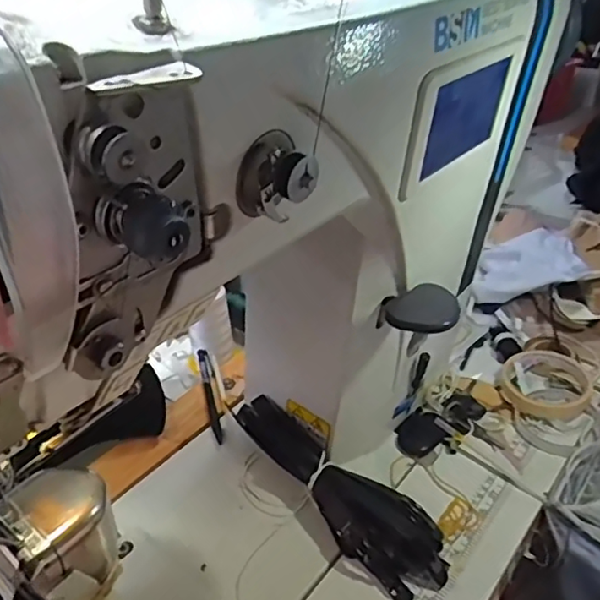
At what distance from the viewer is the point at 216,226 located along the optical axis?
264mm

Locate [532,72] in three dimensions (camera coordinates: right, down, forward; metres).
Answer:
(0.182, -0.178, 0.470)

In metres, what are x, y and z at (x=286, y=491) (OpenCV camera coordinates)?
(-0.012, 0.172, 0.542)

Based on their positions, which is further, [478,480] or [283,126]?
[478,480]

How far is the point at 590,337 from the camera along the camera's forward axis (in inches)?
28.28

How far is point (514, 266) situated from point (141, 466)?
50.6 cm

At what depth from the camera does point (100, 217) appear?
20.8 cm

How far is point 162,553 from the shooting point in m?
0.483

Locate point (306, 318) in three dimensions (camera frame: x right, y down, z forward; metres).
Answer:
(0.005, 0.015, 0.493)

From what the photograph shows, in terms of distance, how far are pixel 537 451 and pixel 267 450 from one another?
0.258 metres

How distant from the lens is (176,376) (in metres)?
0.692

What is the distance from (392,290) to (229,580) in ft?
0.857

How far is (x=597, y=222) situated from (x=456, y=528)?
0.563 m

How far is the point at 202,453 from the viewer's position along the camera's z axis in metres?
0.585

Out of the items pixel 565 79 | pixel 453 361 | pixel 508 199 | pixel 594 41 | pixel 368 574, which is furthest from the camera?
pixel 594 41

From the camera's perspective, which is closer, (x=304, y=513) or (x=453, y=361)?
(x=304, y=513)

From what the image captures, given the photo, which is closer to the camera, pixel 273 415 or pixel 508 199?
pixel 273 415

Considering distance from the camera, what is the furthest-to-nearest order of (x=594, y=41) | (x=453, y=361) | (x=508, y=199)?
(x=594, y=41), (x=508, y=199), (x=453, y=361)

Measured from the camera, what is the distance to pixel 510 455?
574mm

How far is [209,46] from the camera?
0.223 m

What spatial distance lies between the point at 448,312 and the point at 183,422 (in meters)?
0.295

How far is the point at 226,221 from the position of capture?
10.55 inches

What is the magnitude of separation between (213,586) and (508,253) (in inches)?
21.27
